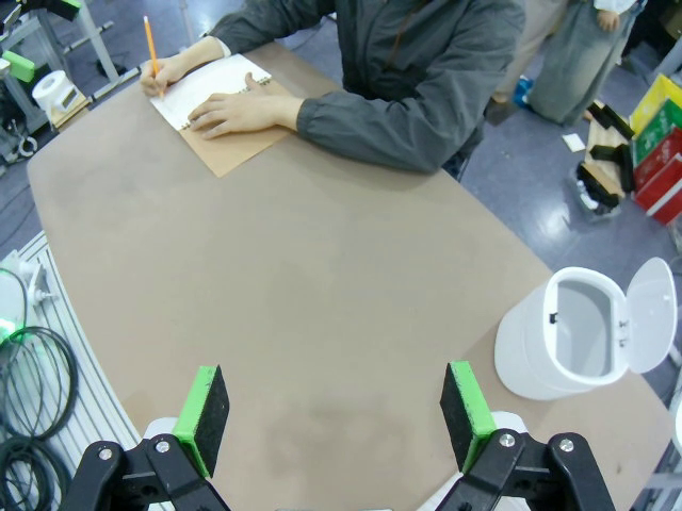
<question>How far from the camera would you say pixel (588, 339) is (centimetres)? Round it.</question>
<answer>44 centimetres</answer>
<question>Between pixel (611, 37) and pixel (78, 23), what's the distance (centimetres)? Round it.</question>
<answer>407 centimetres</answer>
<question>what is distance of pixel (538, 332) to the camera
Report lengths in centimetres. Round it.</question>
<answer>37 centimetres</answer>
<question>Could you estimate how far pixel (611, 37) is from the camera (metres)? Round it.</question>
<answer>1.22 metres</answer>
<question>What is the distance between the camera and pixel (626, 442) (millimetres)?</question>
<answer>421 millimetres</answer>
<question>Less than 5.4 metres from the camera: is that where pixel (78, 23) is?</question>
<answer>yes</answer>
